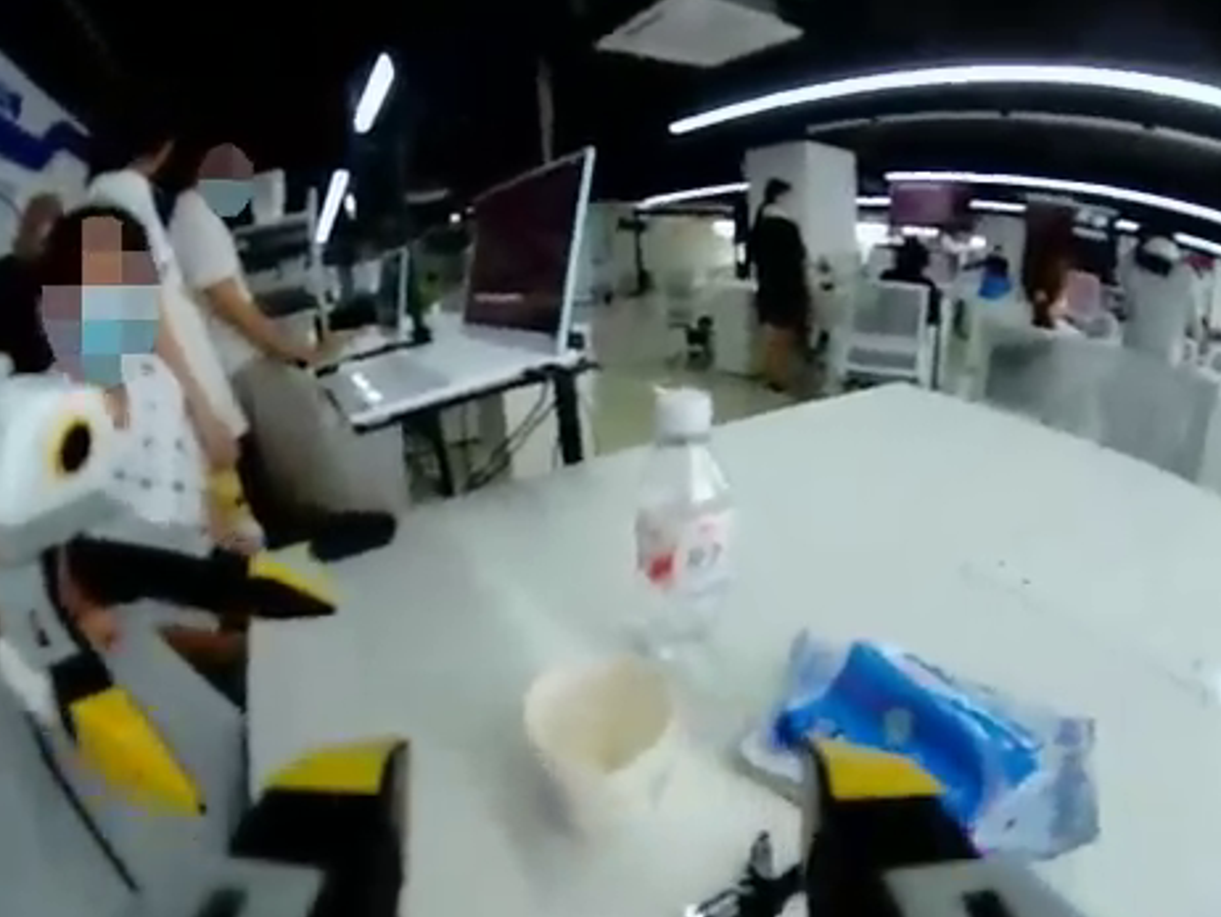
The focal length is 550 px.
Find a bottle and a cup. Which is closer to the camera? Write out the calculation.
Bottle: at (685, 519), depth ≈ 31.3 cm
Cup: at (603, 725), depth ≈ 26.4 cm
Depths: 26.4 < 31.3
Closer: cup
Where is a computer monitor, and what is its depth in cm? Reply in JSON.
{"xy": [527, 223], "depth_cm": 64.3}
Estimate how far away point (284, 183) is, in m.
3.480
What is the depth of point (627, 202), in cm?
518.3
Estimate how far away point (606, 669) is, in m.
0.254
